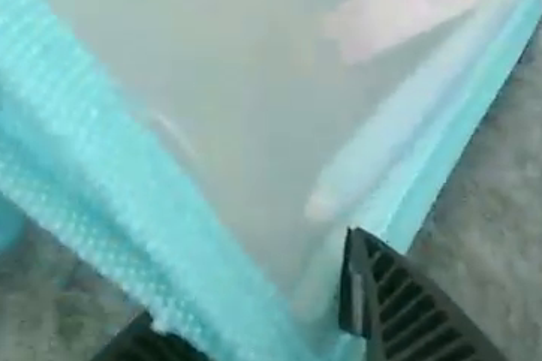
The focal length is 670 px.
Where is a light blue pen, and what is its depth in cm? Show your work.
Location: (419, 90)
Opposite edges: (395, 92), (427, 120)
Size in pixels = sqrt((427 - 395)^2 + (120 - 92)^2) = 43 px
True size: about 1.3 cm
Depth = focal length * true size / size in pixels = 670 * 1.3 / 43 = 20.3 cm
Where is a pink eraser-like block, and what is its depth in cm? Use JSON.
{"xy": [406, 8], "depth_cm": 20.8}
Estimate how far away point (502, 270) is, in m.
0.214
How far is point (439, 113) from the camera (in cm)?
20.1
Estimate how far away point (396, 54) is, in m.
0.201
